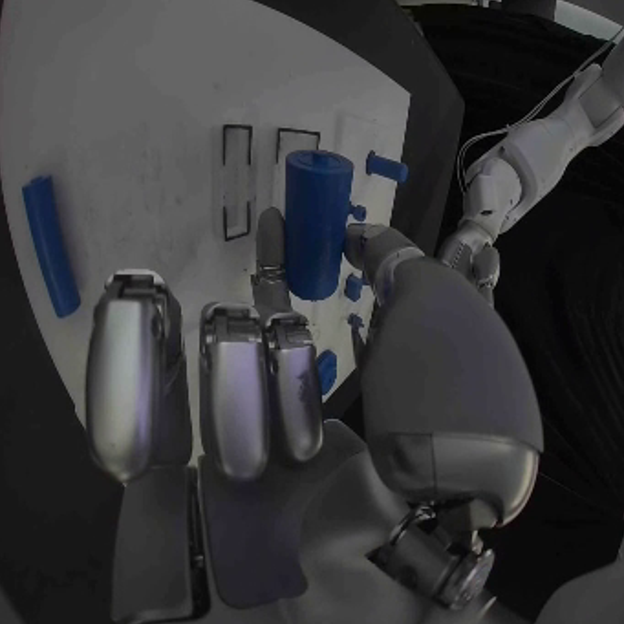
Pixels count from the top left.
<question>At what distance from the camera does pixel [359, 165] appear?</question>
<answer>Approximately 226 mm.</answer>
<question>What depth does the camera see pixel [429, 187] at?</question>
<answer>Approximately 446 mm.</answer>
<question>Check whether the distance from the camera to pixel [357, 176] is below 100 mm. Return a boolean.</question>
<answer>False</answer>
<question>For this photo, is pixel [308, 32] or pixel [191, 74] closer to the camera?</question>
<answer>Pixel [191, 74].</answer>
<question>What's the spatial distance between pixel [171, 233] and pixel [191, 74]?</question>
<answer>Approximately 72 mm.</answer>
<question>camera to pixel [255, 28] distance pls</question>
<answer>Approximately 107 mm.</answer>
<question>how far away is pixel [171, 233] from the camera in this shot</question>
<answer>Approximately 125 mm.</answer>
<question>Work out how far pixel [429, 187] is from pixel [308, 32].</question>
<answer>Approximately 402 mm.</answer>
